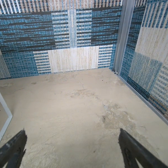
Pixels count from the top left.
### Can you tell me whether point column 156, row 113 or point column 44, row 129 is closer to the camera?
I'd say point column 44, row 129.

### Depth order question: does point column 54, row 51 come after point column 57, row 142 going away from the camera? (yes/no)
yes

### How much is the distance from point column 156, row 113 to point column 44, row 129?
It comes to 29.7 centimeters.

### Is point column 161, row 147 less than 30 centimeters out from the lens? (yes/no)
yes

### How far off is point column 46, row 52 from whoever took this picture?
43.9 centimeters, roughly.

